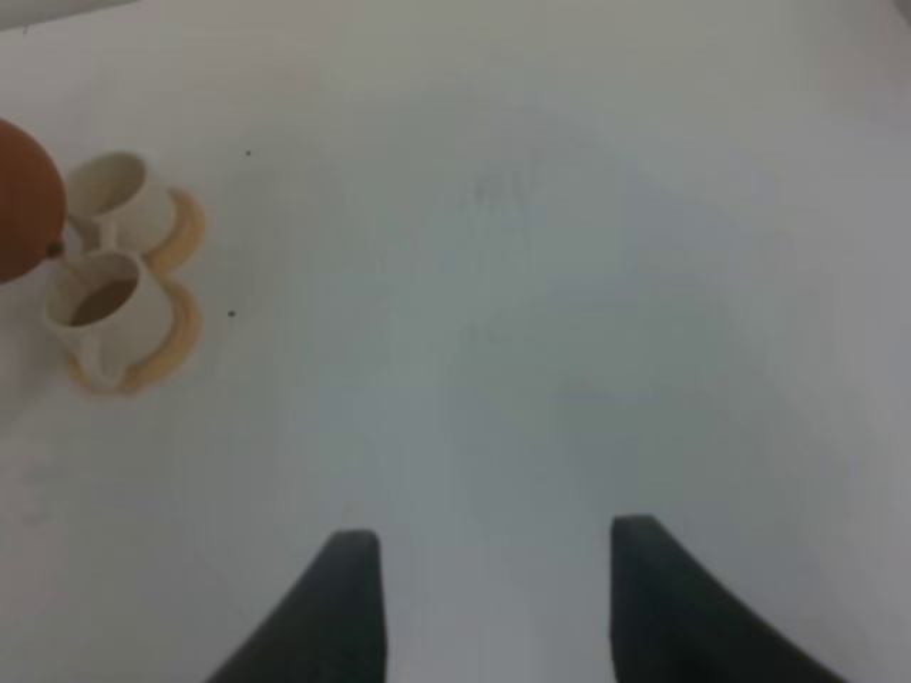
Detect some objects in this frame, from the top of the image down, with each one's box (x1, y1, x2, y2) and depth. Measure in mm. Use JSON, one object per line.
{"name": "white cup", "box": [65, 152, 177, 255], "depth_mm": 509}
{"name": "round wooden coaster", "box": [144, 189, 206, 276], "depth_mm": 532}
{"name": "white cup", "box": [43, 250, 175, 388], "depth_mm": 454}
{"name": "round wooden coaster", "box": [65, 280, 201, 394], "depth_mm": 485}

